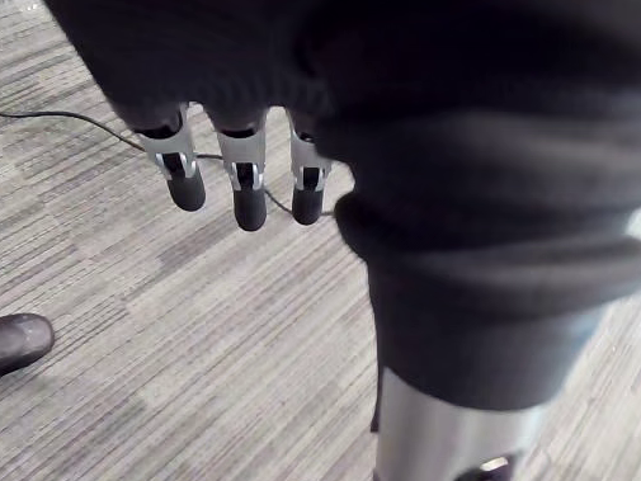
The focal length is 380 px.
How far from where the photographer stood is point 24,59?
1.750ft

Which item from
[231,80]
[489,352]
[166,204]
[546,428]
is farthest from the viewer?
[546,428]

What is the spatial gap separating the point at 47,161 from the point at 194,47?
1.895 ft

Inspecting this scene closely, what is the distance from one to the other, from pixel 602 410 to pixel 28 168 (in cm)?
121.7

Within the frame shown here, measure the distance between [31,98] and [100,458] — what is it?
50.3 cm

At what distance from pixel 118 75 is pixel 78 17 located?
17 millimetres

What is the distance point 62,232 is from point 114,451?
306mm

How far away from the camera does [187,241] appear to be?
581mm

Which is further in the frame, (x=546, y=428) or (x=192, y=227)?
(x=546, y=428)

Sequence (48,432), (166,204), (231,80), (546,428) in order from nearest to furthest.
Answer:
(231,80) → (48,432) → (166,204) → (546,428)

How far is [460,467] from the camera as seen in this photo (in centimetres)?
7.0

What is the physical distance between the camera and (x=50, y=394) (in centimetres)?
46.3

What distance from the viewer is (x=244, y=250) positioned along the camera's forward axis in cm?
61.3

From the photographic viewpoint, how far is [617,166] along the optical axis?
5.7 cm

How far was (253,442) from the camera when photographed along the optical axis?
0.55 metres

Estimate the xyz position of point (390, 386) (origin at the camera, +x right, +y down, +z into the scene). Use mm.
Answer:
(14, 30, 77)

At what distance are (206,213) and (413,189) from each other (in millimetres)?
580

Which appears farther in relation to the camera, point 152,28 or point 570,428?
point 570,428

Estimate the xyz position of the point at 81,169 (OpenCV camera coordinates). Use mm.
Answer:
(-345, -102, 541)

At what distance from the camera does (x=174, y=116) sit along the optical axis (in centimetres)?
12.4

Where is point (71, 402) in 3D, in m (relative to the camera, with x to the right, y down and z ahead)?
(-0.327, 0.213, 0.470)

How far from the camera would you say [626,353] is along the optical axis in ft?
3.16

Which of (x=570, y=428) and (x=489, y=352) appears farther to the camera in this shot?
(x=570, y=428)
